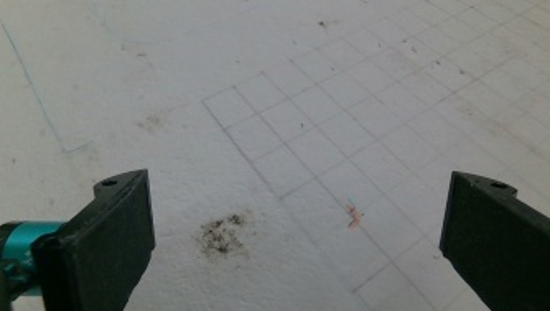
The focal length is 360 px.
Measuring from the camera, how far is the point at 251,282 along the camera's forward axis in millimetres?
133

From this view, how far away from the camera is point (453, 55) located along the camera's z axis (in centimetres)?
22.0

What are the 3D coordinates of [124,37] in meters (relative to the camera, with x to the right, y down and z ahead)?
(-0.092, -0.072, 0.218)

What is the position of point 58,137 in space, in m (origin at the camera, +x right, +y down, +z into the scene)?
(-0.106, -0.009, 0.170)

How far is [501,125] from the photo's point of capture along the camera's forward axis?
188 mm

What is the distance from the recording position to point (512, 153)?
0.581 feet

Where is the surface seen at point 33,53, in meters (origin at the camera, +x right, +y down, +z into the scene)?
(-0.142, -0.060, 0.206)

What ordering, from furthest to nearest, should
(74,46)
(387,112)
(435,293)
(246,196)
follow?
(74,46)
(387,112)
(246,196)
(435,293)

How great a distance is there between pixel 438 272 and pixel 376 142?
0.217 feet

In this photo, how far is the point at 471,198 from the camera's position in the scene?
88 mm

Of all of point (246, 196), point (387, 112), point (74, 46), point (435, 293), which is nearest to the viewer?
point (435, 293)

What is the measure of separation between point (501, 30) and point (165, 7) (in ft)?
0.719

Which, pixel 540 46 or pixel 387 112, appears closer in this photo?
pixel 387 112

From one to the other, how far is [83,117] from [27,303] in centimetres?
9.5

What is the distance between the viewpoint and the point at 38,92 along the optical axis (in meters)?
0.187

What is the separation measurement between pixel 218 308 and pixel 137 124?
0.326ft

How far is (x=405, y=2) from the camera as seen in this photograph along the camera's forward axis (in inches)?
9.94

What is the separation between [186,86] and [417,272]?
0.144m

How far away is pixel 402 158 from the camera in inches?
6.79

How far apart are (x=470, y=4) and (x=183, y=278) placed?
0.257 metres

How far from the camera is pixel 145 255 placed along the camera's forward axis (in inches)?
3.68

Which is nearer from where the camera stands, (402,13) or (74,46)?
(74,46)

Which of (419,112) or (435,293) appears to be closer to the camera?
(435,293)
